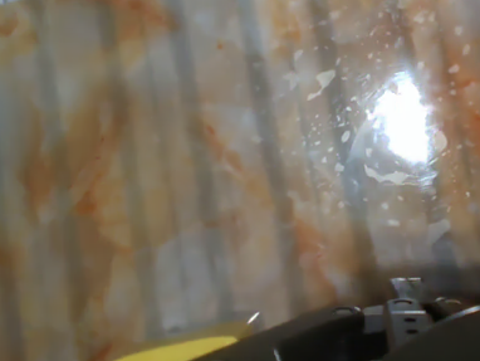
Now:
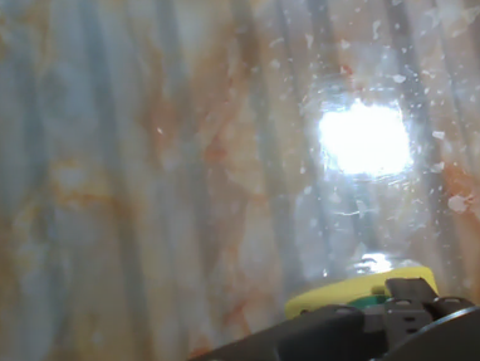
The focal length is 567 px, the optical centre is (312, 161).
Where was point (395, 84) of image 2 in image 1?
[253, 145]
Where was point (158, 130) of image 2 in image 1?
[36, 186]
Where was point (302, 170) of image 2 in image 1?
[165, 224]
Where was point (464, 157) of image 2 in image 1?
[314, 216]
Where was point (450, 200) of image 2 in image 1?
[300, 257]
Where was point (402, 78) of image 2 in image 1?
[260, 139]
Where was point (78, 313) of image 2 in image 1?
out of view
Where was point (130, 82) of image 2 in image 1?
[13, 140]
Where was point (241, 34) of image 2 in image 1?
[113, 95]
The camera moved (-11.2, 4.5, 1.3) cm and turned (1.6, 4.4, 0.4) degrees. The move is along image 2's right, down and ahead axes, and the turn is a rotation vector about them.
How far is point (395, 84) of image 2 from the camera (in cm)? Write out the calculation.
Same point in image 1: (253, 145)
Lens distortion: small
Without the rotation = (253, 145) rotated by (-1.6, -4.4, -0.4) degrees = (209, 161)
Disparity in x = 209 - 395 = -186 px
Pixels from centre = 209 - 312 = -103 px
Depth = (focal length * move right - pixels from centre * move ahead) / disparity = (567 * (-11.2) - (-103) * 1.3) / (-186) = (-6350.4 - (-133.9)) / (-186) = -6216.5 / (-186) = 33.4 cm
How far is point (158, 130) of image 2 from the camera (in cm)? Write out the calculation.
Same point in image 1: (36, 186)
Lens distortion: small
Without the rotation = (36, 186) rotated by (-1.6, -4.4, -0.4) degrees = (-20, 205)
Disparity in x = -20 - 158 = -178 px
Pixels from centre = -20 - 312 = -332 px
Depth = (focal length * move right - pixels from centre * move ahead) / disparity = (567 * (-11.2) - (-332) * 1.3) / (-178) = (-6350.4 - (-431.6)) / (-178) = -5918.8 / (-178) = 33.3 cm
